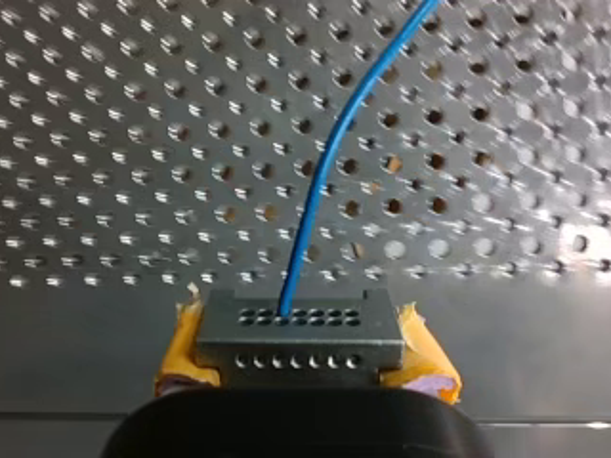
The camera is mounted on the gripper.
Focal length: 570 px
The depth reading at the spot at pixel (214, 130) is 27.6 centimeters.
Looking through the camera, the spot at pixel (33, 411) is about 29.3 centimeters away.
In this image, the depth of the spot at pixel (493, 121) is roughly 26.2 centimeters.
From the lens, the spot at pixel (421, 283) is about 26.8 centimeters away.
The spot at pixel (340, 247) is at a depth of 27.2 centimeters.
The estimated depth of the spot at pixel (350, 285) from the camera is 27.2 centimeters.
